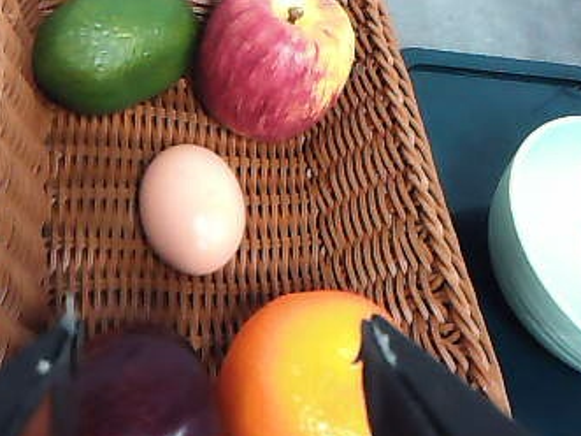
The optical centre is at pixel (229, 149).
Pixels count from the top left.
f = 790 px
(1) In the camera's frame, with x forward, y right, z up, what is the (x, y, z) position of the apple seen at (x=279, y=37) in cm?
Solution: [34.3, 2.2, 4.8]
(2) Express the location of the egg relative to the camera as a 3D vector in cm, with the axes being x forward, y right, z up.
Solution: [32.3, -1.5, -2.2]
